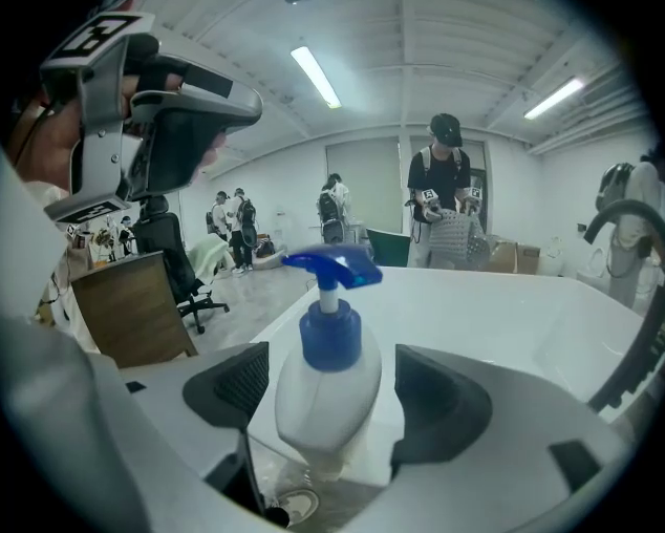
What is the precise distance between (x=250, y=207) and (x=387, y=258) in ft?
9.141

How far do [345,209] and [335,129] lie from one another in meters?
1.913

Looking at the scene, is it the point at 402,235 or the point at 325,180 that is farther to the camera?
the point at 325,180

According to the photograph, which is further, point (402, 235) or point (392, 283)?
point (402, 235)

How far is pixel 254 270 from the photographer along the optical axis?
3043 millimetres

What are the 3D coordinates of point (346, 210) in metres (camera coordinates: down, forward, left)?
(-0.808, 2.200, -0.203)

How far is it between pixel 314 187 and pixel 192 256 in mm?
2758

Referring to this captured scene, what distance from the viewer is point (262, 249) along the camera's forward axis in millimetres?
3388

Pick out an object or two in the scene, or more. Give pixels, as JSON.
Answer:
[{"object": "pump bottle", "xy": [325, 385]}]

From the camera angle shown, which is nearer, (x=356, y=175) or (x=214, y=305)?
(x=214, y=305)

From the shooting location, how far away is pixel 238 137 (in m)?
2.426

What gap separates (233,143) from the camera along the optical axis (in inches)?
100.77

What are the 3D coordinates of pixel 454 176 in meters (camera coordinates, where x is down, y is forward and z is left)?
(-0.583, 0.796, -0.791)

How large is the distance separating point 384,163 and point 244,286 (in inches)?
133.07

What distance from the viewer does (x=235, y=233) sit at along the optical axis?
9.222ft

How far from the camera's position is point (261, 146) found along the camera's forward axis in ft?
9.822

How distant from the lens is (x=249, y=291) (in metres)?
2.044

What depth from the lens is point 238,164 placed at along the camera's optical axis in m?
3.354
